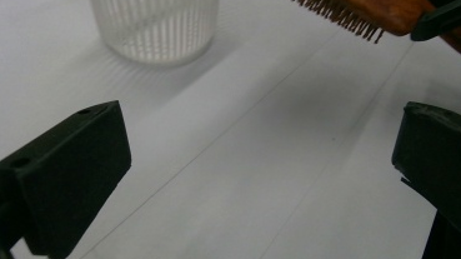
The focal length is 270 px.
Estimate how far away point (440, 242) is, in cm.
24.2
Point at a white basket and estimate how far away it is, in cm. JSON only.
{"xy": [156, 20], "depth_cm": 22.9}
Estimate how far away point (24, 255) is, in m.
0.171
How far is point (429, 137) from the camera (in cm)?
7.5
